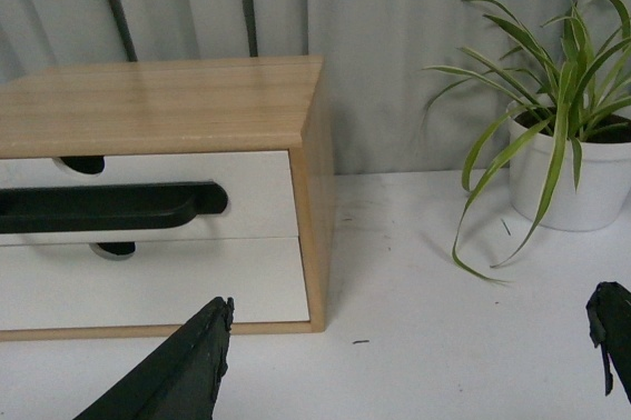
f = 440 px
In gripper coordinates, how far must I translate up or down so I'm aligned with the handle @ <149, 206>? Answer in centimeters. 10.6 centimeters down
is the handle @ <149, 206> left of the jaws Yes
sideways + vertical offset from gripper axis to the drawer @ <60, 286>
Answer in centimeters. 28.9 centimeters left / 20.9 centimeters down
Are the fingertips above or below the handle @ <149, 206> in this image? Below
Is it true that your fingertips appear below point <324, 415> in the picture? No
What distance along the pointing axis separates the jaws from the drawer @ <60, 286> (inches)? 9.5 inches
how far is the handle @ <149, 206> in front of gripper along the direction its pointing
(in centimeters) 21.8 centimeters
